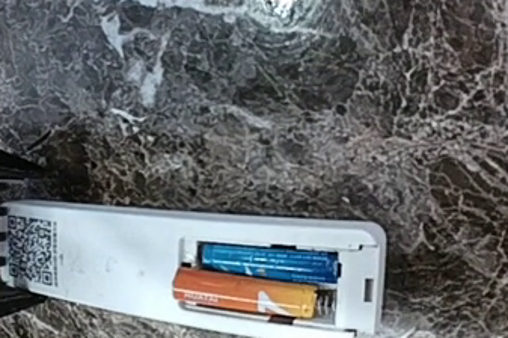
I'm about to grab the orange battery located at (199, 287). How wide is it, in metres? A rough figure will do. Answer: Approximately 0.01 m
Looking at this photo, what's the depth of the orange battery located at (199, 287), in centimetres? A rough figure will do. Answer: Approximately 15 cm
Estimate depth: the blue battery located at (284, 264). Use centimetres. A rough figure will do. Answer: Approximately 14 cm
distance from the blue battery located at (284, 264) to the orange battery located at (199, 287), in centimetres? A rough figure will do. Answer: Approximately 3 cm
